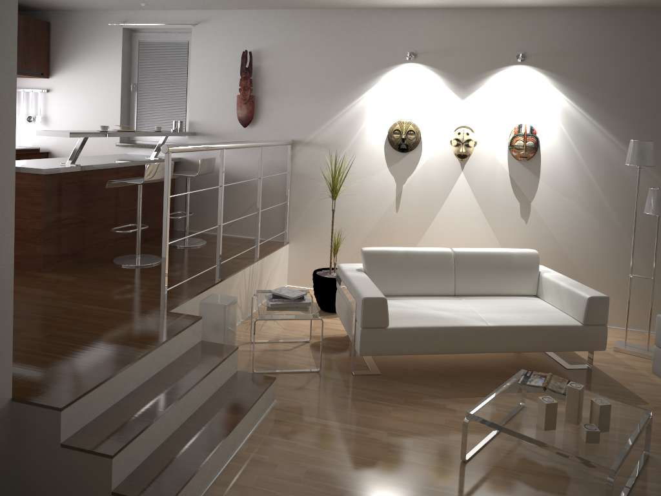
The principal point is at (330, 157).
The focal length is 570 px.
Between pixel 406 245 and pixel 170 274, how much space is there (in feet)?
7.36

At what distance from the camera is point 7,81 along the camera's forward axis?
228 cm

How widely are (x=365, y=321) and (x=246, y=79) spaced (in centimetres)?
296

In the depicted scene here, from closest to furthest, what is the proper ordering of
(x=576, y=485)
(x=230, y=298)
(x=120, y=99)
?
(x=576, y=485) → (x=230, y=298) → (x=120, y=99)

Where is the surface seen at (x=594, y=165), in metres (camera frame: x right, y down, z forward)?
(2.32, 0.07, 4.98)

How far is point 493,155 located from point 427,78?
94 centimetres

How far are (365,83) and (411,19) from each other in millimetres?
746

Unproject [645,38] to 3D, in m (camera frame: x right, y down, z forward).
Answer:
(2.69, -1.02, 4.82)

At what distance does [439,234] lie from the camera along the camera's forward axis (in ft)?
17.6

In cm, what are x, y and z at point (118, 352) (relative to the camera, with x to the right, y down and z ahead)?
(-109, 100, 290)

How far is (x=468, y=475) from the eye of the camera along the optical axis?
9.03 ft

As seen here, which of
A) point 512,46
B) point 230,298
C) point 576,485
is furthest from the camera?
point 512,46

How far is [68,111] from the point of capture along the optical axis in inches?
252

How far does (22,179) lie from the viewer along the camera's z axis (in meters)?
4.26

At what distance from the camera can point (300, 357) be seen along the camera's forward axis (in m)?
4.04

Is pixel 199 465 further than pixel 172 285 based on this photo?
No

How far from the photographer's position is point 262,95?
19.0 ft

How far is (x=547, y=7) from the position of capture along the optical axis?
5.02m

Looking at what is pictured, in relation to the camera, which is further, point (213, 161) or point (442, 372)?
point (213, 161)

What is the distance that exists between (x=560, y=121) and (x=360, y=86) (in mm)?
1854

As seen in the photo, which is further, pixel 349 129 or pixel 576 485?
pixel 349 129

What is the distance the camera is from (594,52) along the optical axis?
16.2 ft

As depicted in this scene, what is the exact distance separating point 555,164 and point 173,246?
3582 millimetres
